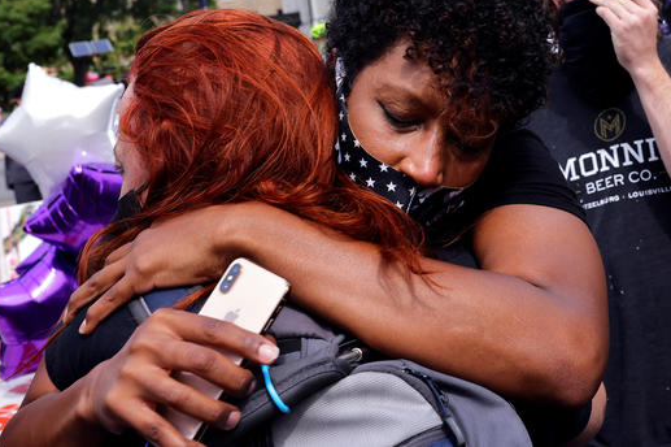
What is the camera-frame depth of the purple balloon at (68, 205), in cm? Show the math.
Opposite edges: (117, 167), (49, 243)
Physical span parallel to the image plane ≈ 29.3 cm
Apparent span = sqrt((117 - 49)^2 + (243 - 167)^2) = 102 px
Focal length ≈ 930 px
Depth = focal length * physical span / apparent span = 930 * 29.3 / 102 = 267.1 cm
